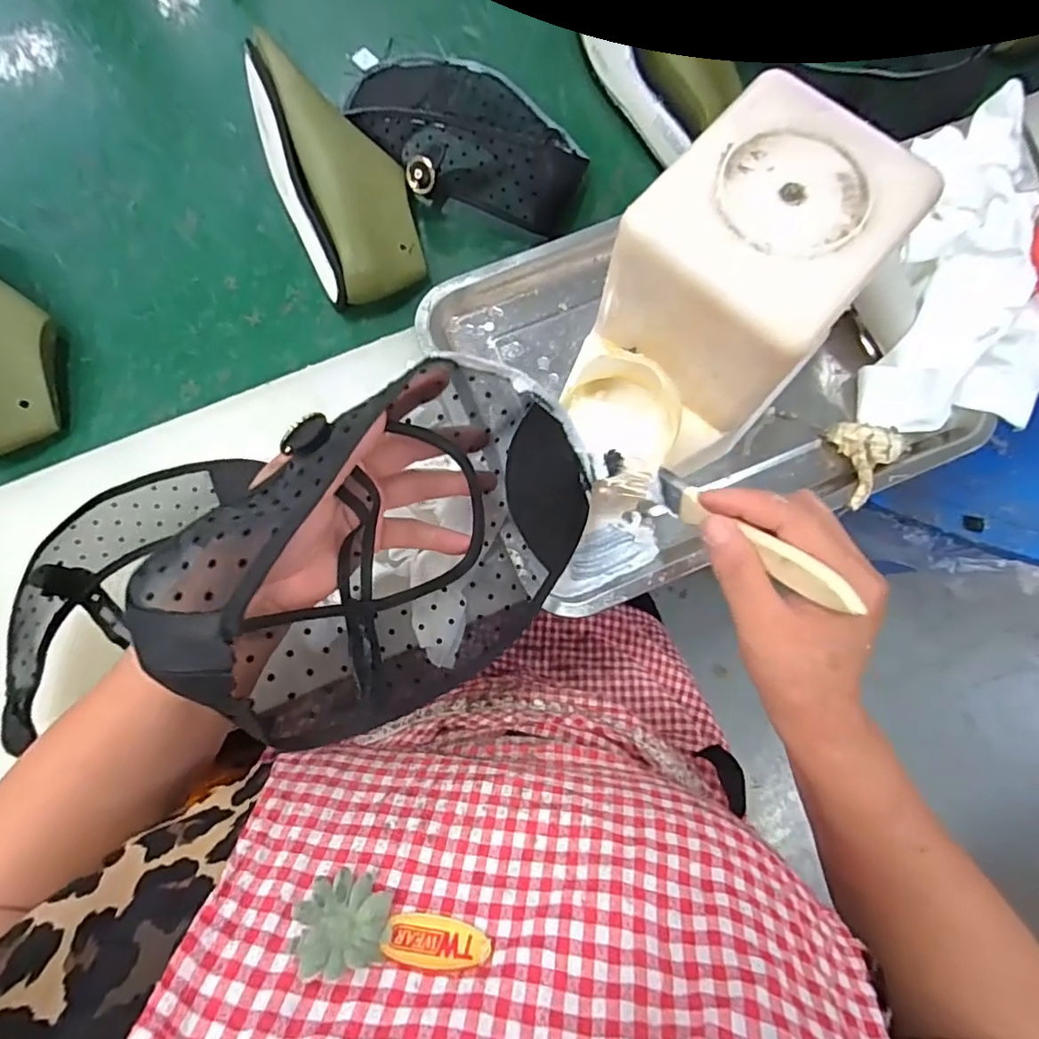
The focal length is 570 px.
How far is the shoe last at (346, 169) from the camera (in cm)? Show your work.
Endpoints: (257, 28), (382, 301)
True span ≈ 27.6 cm
Span in the image = √((382 - 257)² + (301 - 28)²) = 300 px
Distance from the camera = focal length · true span / span in the image = 570 · 27.6 / 300 = 52.4 cm
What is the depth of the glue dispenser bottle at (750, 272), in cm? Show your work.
Endpoints: (857, 116), (589, 447)
True span ≈ 28.3 cm
Span in the image = √((857 - 589)² + (447 - 116)²) = 426 px
Distance from the camera = focal length · true span / span in the image = 570 · 28.3 / 426 = 37.9 cm
